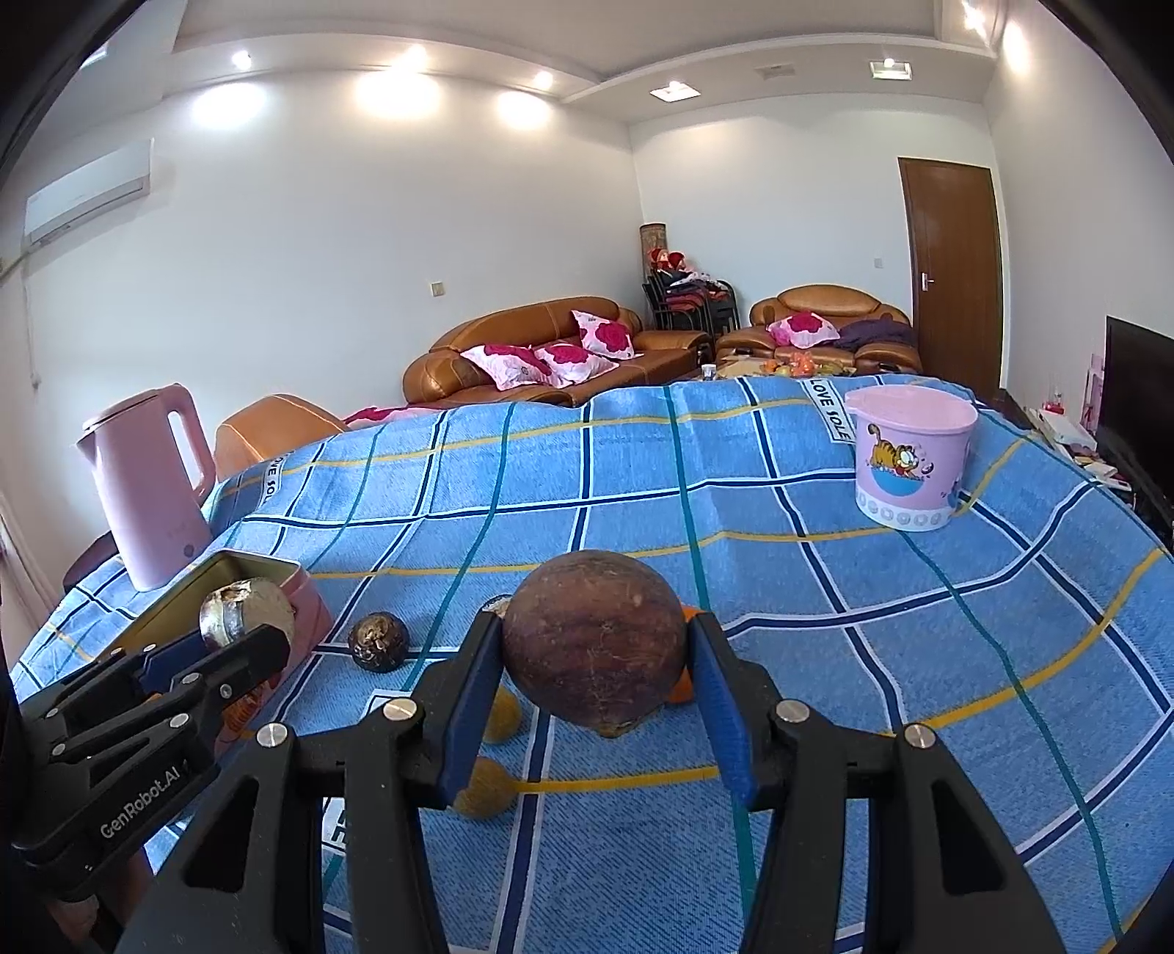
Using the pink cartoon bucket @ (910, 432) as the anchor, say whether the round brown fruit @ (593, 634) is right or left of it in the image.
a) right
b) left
b
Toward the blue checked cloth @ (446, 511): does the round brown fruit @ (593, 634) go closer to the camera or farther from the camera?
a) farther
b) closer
a
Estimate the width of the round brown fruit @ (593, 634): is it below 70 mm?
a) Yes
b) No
a
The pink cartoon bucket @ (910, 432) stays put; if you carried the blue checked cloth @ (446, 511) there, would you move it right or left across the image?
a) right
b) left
a
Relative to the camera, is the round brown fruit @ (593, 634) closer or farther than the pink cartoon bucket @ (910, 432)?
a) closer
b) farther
a
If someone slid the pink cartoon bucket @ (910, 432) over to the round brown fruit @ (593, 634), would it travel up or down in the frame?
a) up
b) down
b
